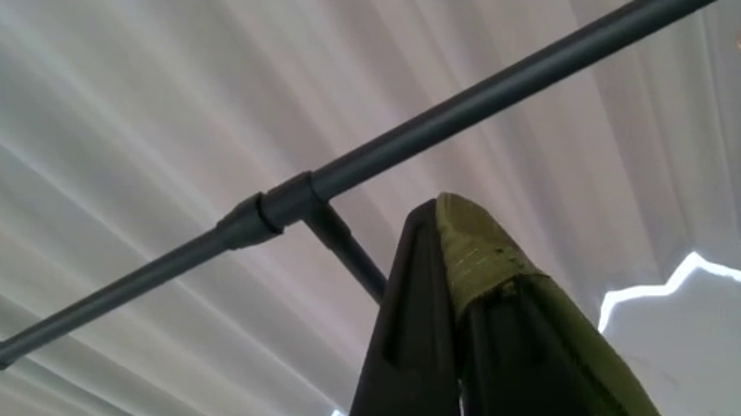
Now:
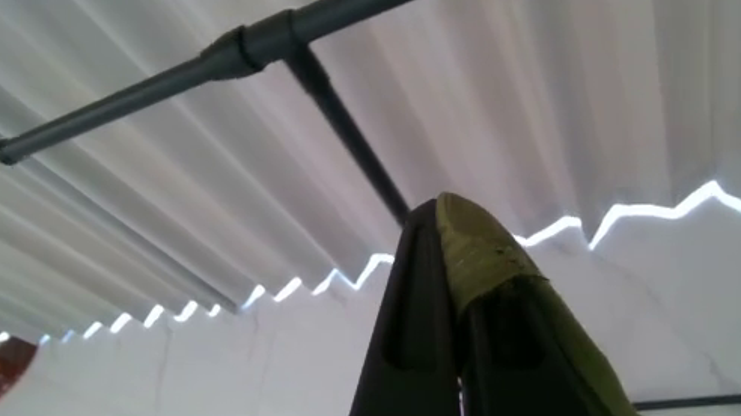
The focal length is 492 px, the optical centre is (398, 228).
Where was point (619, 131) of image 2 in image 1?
[596, 222]
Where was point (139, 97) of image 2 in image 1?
[149, 278]
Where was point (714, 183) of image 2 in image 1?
[695, 253]
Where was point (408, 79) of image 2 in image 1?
[388, 206]
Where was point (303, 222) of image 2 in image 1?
[297, 365]
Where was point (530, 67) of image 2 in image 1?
[502, 177]
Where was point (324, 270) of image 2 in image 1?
[325, 414]
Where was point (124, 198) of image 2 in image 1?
[102, 373]
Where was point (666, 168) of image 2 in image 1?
[648, 246]
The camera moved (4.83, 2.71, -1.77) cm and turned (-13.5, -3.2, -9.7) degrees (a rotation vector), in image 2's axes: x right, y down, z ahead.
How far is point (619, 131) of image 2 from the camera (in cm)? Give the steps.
In image 1: (596, 222)
Lens distortion: small
With the camera's turn undone = (596, 222) rotated by (13.5, 3.2, 9.7) degrees = (642, 141)
Disparity in x = 642 - 619 = 23 px
Pixels from centre = 642 - 398 = 244 px
Depth = (focal length * move right - pixels from centre * move ahead) / disparity = (492 * 4.83 - 244 * (-1.77)) / 23 = (2376.36 - (-431.88)) / 23 = 2808.24 / 23 = 122.1 cm
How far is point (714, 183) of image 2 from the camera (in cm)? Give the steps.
In image 1: (695, 253)
Lens distortion: small
With the camera's turn undone = (695, 253) rotated by (13.5, 3.2, 9.7) degrees = (736, 190)
Disparity in x = 736 - 714 = 22 px
Pixels from centre = 736 - 398 = 338 px
Depth = (focal length * move right - pixels from centre * move ahead) / disparity = (492 * 4.83 - 338 * (-1.77)) / 22 = (2376.36 - (-598.26)) / 22 = 2974.62 / 22 = 135.2 cm
